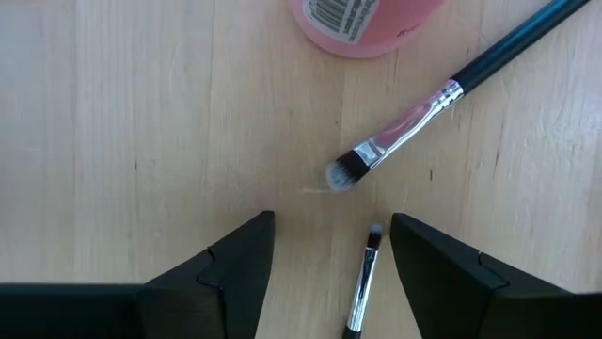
How long would a straight line from point column 555, row 227 to point column 167, row 80 be?
[1] 6.8 centimeters [2] 1.6 centimeters [3] 14.3 centimeters [4] 3.3 centimeters
[3]
Between point column 245, row 319 and point column 167, row 80, what's closest to the camera?
[1] point column 245, row 319 [2] point column 167, row 80
[1]
How far apart, point to point, are point column 317, row 284 and point column 339, row 65?
[1] 7.5 centimeters [2] 3.9 centimeters
[1]
Does point column 317, row 284 lie beyond 22 centimeters of the camera?
[1] Yes [2] No
[2]
the depth at point column 561, row 257?
[1] 18.2 centimeters [2] 10.9 centimeters
[2]
